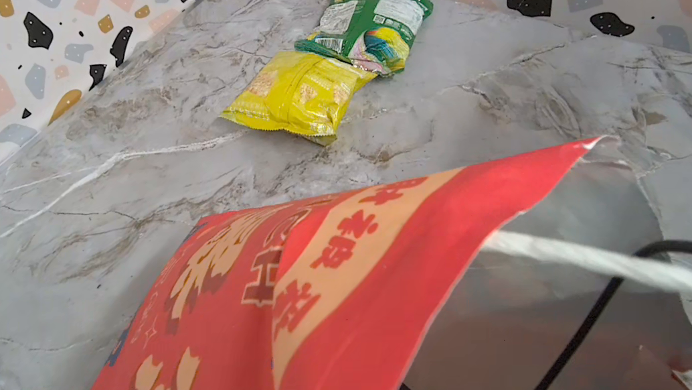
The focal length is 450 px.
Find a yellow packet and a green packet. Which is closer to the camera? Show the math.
Yellow packet: at (298, 94), depth ≈ 45.6 cm
Green packet: at (365, 33), depth ≈ 51.6 cm
Comparison: 45.6 < 51.6
Closer: yellow packet
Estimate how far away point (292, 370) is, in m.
0.093
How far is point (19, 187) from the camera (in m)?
0.494
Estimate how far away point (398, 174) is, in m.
0.444
